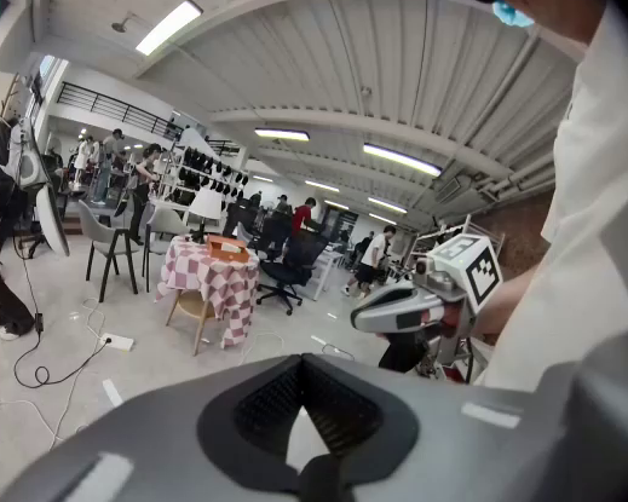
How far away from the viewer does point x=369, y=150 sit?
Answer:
104.0 in
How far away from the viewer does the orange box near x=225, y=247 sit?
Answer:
41.4 in
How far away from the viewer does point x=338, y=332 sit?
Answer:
82.3 in
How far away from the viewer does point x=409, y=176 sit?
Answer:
143.9 in
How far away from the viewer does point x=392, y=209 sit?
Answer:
204.5 in
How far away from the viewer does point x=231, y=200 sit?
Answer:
172.5 in
